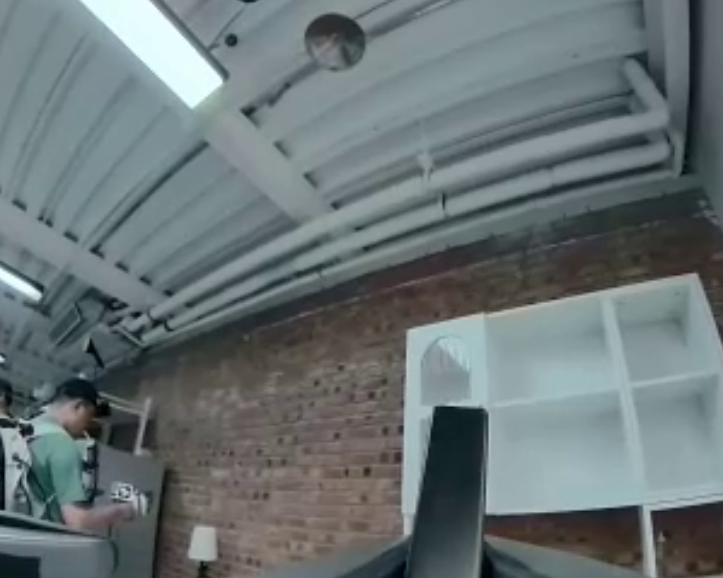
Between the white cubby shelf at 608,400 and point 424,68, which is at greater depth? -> point 424,68
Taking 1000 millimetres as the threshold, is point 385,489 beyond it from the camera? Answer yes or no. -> yes
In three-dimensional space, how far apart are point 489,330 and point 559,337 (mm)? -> 287 millimetres
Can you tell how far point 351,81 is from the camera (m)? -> 1.617 metres
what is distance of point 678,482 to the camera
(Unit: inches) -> 29.1 inches
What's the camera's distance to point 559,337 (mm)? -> 1207 millimetres
